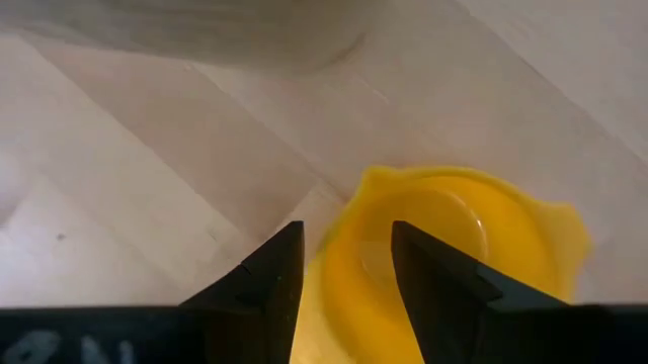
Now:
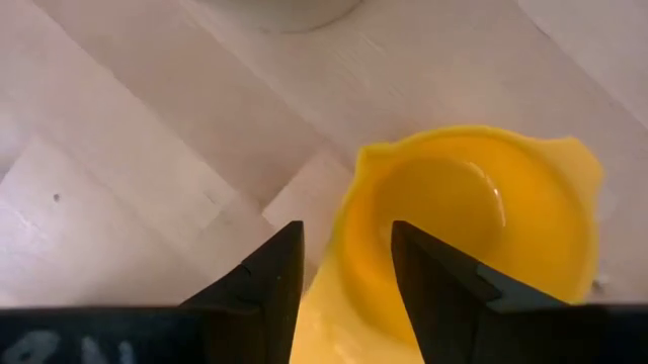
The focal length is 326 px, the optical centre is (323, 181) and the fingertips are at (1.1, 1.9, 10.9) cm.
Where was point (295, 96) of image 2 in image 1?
[292, 137]
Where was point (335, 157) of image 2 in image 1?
[332, 193]
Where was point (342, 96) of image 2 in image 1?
[339, 135]
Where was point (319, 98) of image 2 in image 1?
[316, 138]
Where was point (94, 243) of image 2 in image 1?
[98, 280]
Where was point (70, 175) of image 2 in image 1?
[71, 215]
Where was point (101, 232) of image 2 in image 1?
[105, 269]
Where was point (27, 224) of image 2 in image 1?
[33, 264]
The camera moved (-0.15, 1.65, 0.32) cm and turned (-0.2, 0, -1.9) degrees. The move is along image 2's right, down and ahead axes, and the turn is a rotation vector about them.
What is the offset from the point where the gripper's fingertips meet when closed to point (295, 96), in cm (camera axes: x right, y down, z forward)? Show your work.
Match in image 1: (292, 137)
Lens distortion: small
Without the rotation = (292, 137) rotated by (0.2, 0, 1.9) degrees = (293, 135)
Parallax in y = 135 − 96 = 39 px
Pixels from centre = 135 − 181 = -46 px
Depth = (focal length × move down − pixels from centre × move ahead) ÷ parallax = (326 × 1.65 − (-46) × 0.32) ÷ 39 = (537.9 − (-14.72)) ÷ 39 = 552.62 ÷ 39 = 14.2 cm
Right of the camera = (x − centre x) × depth ÷ focal length = (295 − 323) × 14.2 ÷ 326 = -1.2 cm
Down from the camera = (y − centre y) × depth ÷ focal length = (96 − 181) × 14.2 ÷ 326 = -3.7 cm
Offset = (right, down, depth) − fingertips = (-1.2, -3.7, 14.2) − (1.1, 1.9, 10.9) = (-2.3, -5.6, 3.3) cm
If I closed now, would that point be between the fingertips? no
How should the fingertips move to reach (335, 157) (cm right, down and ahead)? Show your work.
Match in image 1: (332, 193)
Lens distortion: small
Without the rotation = (332, 193) rotated by (0.2, 0, 1.9) degrees = (332, 192)
Parallax in y = 192 − 157 = 35 px
Pixels from centre = 192 − 181 = 11 px
Depth = (focal length × move down − pixels from centre × move ahead) ÷ parallax = (326 × 1.65 − 11 × 0.32) ÷ 35 = (537.9 − 3.52) ÷ 35 = 534.38 ÷ 35 = 15.3 cm
Right of the camera = (x − centre x) × depth ÷ focal length = (335 − 323) × 15.3 ÷ 326 = 0.6 cm
Down from the camera = (y − centre y) × depth ÷ focal length = (157 − 181) × 15.3 ÷ 326 = -1.1 cm
Offset = (right, down, depth) − fingertips = (0.6, -1.1, 15.3) − (1.1, 1.9, 10.9) = (-0.5, -3.0, 4.4) cm
If I closed now, would that point be between the fingertips? no
